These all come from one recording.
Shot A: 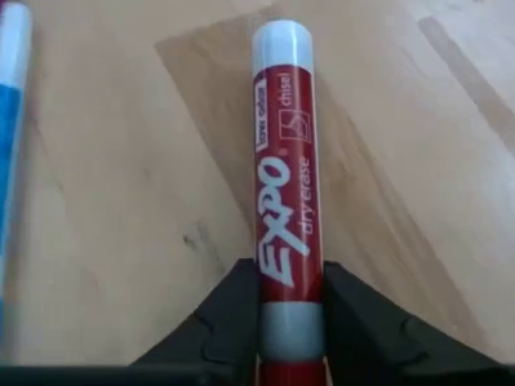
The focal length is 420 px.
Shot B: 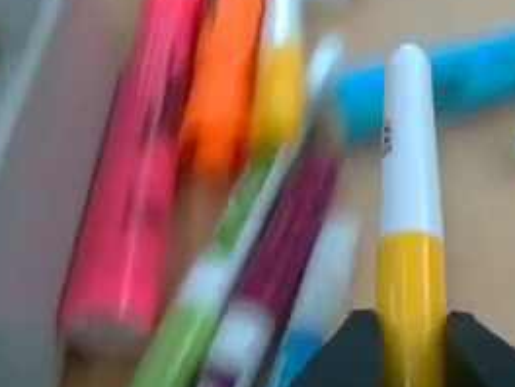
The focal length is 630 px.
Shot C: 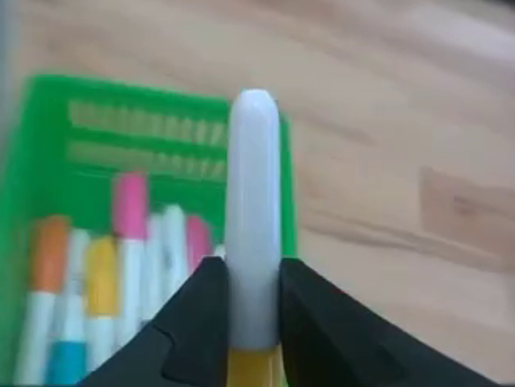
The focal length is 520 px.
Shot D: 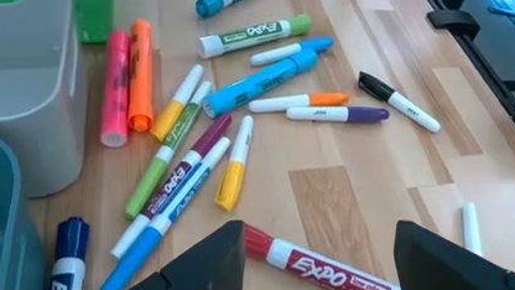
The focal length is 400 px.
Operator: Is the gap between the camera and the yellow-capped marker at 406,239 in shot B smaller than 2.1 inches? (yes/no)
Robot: no
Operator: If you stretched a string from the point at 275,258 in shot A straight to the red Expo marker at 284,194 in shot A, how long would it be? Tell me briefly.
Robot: Roughly 0.6 inches in a straight line.
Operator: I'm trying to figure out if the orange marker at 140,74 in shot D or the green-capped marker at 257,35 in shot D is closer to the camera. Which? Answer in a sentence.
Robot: It's the orange marker.
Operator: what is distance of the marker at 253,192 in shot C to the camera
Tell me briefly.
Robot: Depth: 4.2 inches.
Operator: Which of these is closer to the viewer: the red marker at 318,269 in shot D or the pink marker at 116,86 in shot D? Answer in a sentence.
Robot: That would be the red marker.
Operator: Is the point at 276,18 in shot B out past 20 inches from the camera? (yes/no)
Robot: no
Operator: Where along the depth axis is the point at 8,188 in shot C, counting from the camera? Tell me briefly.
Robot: 7.3 inches from the camera.
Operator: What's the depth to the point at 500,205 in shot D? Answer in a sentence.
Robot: I'd say 11.8 inches.
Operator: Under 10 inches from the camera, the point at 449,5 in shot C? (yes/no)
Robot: no
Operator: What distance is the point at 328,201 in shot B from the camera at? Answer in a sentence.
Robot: I'd estimate 6.0 inches.
